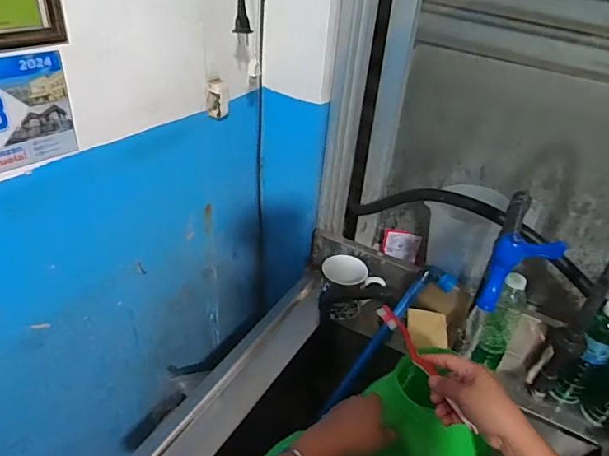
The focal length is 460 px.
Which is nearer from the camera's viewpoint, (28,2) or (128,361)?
(28,2)

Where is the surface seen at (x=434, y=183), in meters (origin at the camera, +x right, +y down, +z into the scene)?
(0.272, -0.092, 0.941)

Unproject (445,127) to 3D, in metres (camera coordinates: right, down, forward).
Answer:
(0.272, -0.192, 0.872)

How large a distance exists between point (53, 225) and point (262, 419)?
0.546 meters

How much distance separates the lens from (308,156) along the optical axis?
3.079 feet

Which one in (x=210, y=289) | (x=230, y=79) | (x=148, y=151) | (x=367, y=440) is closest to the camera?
(x=367, y=440)

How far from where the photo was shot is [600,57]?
83.0 cm

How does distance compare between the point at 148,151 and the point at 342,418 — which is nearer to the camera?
the point at 342,418

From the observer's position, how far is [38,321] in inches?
27.01

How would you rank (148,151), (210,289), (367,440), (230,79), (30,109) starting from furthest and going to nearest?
(210,289) > (230,79) > (148,151) > (30,109) > (367,440)

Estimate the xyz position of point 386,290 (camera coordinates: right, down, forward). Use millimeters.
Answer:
(161, 123, 887)

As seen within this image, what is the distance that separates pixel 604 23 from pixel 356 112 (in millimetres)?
488

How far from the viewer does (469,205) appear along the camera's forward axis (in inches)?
31.31

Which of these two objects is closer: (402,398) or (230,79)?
(402,398)

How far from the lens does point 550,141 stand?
30.71 inches

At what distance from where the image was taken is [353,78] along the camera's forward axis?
0.881 m

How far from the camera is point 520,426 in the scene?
464 mm

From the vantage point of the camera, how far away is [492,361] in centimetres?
82.0

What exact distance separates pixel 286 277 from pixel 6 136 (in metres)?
0.636

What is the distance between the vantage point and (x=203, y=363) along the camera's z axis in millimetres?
1102

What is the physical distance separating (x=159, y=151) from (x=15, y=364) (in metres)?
0.376

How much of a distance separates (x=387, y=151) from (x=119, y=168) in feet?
1.725

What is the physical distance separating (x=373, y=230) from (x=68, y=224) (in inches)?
25.22
